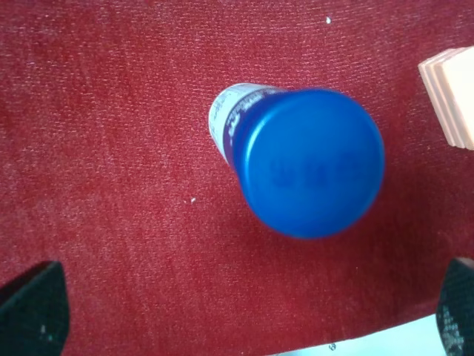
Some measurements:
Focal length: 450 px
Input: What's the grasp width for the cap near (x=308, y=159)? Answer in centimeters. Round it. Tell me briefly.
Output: To fit around the cap near (x=308, y=159), the fingers should spread 5 cm.
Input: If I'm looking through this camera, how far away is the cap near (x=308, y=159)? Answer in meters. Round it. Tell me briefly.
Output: The cap near (x=308, y=159) lies at roughly 0.15 m from the camera.
